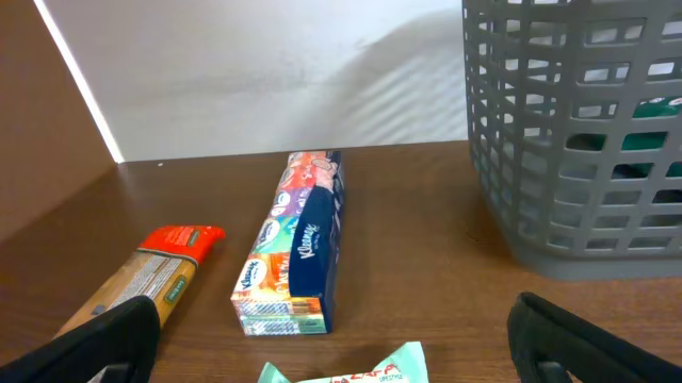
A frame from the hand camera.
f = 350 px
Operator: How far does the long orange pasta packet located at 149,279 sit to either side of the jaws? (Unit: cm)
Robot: left 18.2 cm
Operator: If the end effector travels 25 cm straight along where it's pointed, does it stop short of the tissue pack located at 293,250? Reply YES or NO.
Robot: NO
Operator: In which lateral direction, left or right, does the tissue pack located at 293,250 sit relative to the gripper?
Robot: left
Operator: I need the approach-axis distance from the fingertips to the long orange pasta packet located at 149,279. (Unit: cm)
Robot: about 18.5 cm
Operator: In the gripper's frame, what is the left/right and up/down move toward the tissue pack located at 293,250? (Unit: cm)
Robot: left 4.1 cm and down 10.6 cm
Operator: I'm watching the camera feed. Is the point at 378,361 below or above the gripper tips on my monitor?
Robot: below
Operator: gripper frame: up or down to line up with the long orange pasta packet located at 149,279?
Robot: down
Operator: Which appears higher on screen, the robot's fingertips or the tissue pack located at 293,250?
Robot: the tissue pack located at 293,250
